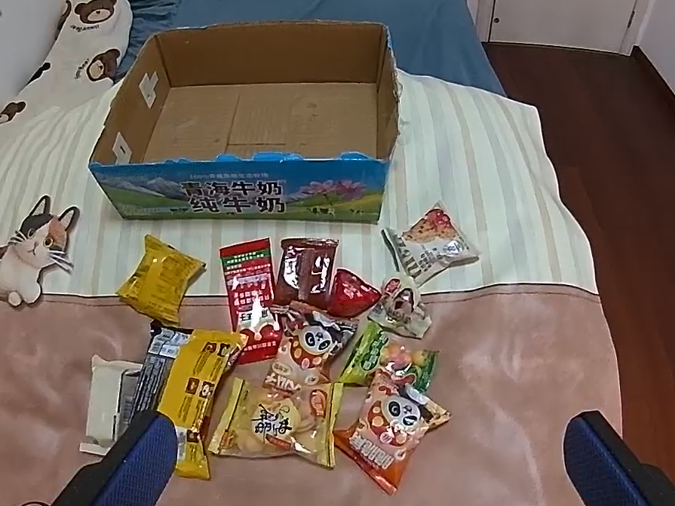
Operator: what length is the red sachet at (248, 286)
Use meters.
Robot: approx. 0.145 meters
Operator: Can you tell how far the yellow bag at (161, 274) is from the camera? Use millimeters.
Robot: approx. 516 millimeters
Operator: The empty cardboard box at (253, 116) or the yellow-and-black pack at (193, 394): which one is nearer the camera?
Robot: the yellow-and-black pack
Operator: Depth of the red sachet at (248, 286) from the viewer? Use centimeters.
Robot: approx. 53.4 centimeters
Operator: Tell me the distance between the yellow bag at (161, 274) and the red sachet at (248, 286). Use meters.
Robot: approx. 0.109 meters
